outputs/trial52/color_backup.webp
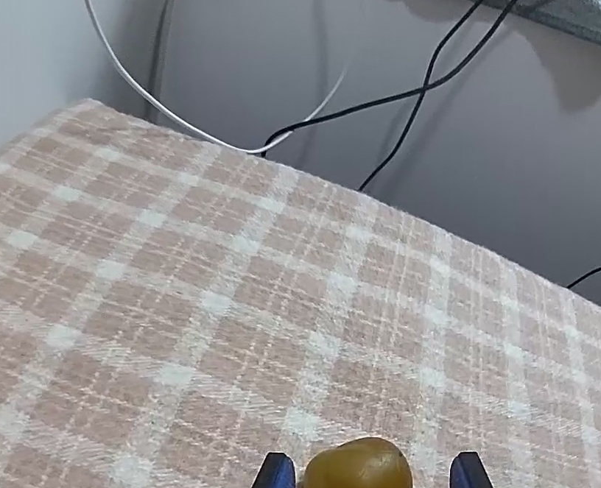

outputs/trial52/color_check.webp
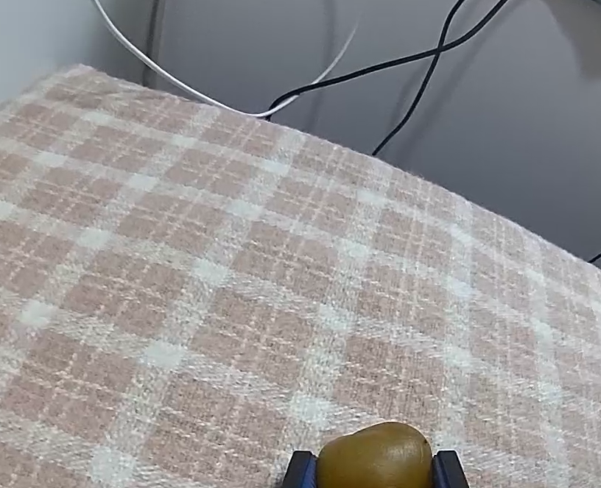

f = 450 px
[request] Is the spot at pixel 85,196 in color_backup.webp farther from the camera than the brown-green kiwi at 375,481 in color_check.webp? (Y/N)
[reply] Y.
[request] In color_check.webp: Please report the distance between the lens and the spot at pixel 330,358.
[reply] Roughly 0.148 metres.
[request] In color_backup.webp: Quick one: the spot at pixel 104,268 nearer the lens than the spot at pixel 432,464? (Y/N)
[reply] N.
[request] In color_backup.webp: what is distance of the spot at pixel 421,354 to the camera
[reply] Roughly 0.191 metres.
